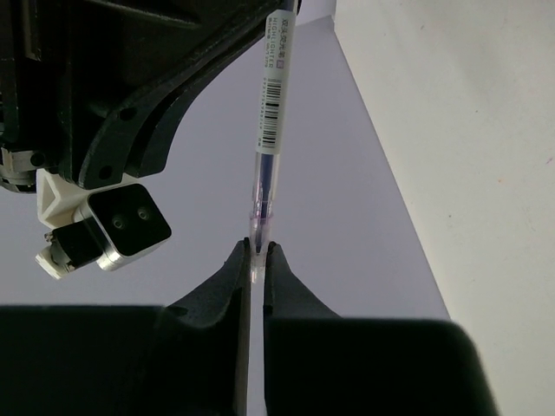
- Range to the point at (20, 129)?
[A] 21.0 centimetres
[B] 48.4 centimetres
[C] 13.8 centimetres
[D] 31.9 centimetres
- [C] 13.8 centimetres
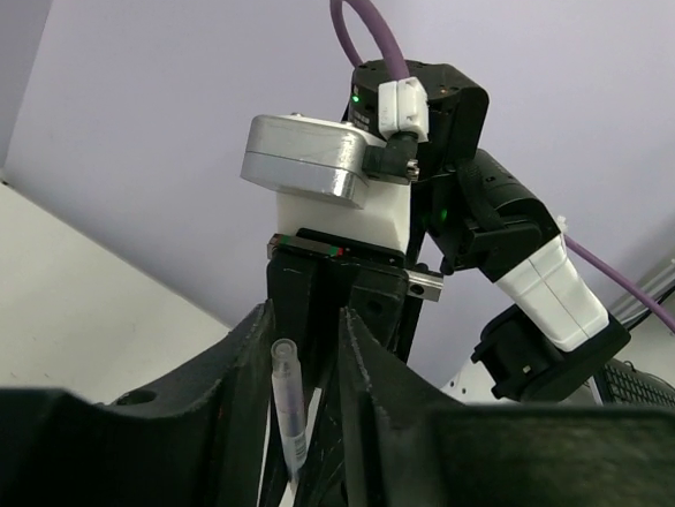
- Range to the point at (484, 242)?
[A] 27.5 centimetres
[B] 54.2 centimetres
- [A] 27.5 centimetres
